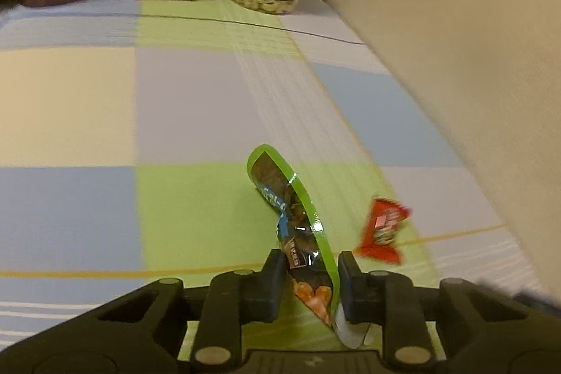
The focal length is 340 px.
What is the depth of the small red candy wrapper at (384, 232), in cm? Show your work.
Actual size ≈ 3.9 cm
Endpoints: (378, 259), (392, 201)
Apparent size = √((392 − 378)² + (259 − 201)²) = 60 px
Depth = focal length × actual size / apparent size = 340 × 3.9 / 60 = 22.1 cm
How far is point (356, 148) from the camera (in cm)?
27.3
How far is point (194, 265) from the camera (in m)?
0.159
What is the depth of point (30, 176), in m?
0.149
